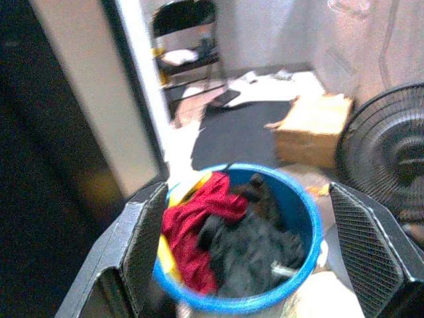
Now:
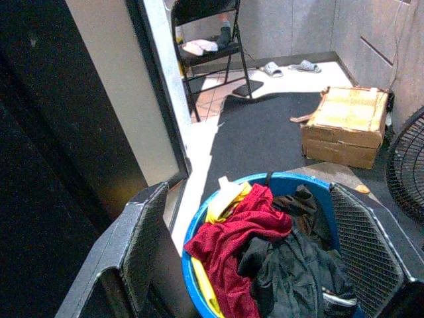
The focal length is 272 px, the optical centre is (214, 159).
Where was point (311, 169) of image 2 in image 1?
[284, 170]
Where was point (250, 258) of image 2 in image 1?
[203, 233]
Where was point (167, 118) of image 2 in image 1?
[146, 122]
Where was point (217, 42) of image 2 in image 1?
[197, 52]
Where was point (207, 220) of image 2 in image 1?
[171, 204]
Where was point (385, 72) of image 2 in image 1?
[351, 81]
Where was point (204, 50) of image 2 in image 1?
[184, 60]
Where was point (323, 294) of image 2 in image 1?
[274, 268]
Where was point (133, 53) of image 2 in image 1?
[112, 60]
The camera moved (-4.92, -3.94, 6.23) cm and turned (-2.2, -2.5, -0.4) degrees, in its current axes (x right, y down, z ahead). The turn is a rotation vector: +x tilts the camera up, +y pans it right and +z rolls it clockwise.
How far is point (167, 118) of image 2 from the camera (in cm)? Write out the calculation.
In image 1: (146, 122)
Lens distortion: small
Without the rotation = (146, 122) rotated by (2.2, 2.5, 0.4) degrees = (158, 111)
Shift in x = 158 - 167 = -9 px, too small to triangulate
Estimated depth ≈ 112.2 cm
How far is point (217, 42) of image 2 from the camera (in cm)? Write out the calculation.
In image 1: (197, 52)
Lens distortion: small
Without the rotation = (197, 52) rotated by (2.2, 2.5, 0.4) degrees = (210, 40)
Shift in x = 210 - 217 = -7 px, too small to triangulate
Estimated depth ≈ 158.7 cm
